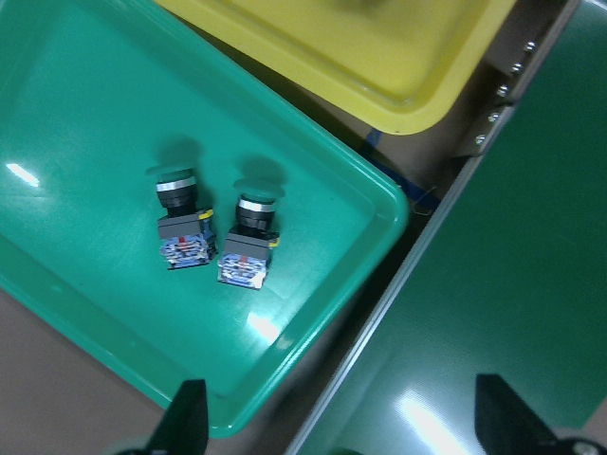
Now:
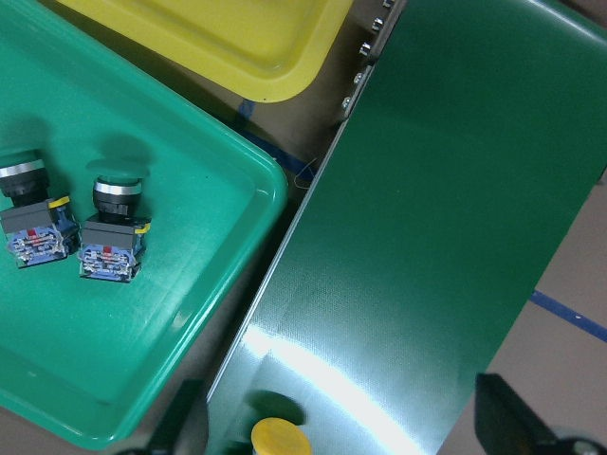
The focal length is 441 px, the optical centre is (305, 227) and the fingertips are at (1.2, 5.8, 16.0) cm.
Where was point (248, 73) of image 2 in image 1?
[382, 107]
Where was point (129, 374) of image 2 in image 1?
[244, 373]
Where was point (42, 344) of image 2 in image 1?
[174, 338]
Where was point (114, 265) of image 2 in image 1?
[247, 273]
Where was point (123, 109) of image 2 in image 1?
[264, 134]
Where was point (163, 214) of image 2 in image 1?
[290, 230]
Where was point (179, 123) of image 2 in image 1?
[314, 149]
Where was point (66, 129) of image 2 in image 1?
[214, 150]
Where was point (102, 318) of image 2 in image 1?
[227, 320]
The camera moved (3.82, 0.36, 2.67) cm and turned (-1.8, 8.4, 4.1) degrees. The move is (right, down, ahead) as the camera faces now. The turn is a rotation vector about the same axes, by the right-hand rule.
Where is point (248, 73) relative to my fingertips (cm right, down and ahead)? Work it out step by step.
Match in image 1: (382, 107)
Lens distortion: small
Without the rotation = (382, 107) rotated by (1.8, -8.4, -4.1) degrees = (308, 91)
Shift in x = 308 - 248 = 60 px
Pixels from centre = 308 - 305 = 3 px
Depth = (focal length * move right - pixels from centre * move ahead) / shift = (441 * 3.82 - 3 * 2.67) / 60 = (1684.62 - 8.01) / 60 = 1676.61 / 60 = 27.9 cm
Right of the camera = (x - centre x) * depth / focal length = (248 - 305) * 27.9 / 441 = -3.6 cm
Down from the camera = (y - centre y) * depth / focal length = (73 - 227) * 27.9 / 441 = -9.7 cm
From the fingertips = (right, down, depth) - fingertips = (-3.6, -9.7, 27.9) - (1.2, 5.8, 16.0) = (-4.8, -15.5, 11.9) cm
Between the fingers? no
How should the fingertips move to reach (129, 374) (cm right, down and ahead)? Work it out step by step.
Match in image 1: (244, 373)
Lens distortion: small
Without the rotation = (244, 373) rotated by (1.8, -8.4, -4.1) degrees = (188, 368)
Shift in x = 188 - 129 = 59 px
Pixels from centre = 188 - 305 = -117 px
Depth = (focal length * move right - pixels from centre * move ahead) / shift = (441 * 3.82 - (-117) * 2.67) / 59 = (1684.62 - (-312.39)) / 59 = 1997.01 / 59 = 33.8 cm
Right of the camera = (x - centre x) * depth / focal length = (129 - 305) * 33.8 / 441 = -13.5 cm
Down from the camera = (y - centre y) * depth / focal length = (374 - 227) * 33.8 / 441 = 11.3 cm
From the fingertips = (right, down, depth) - fingertips = (-13.5, 11.3, 33.8) - (1.2, 5.8, 16.0) = (-14.7, 5.5, 17.8) cm
Between the fingers? no
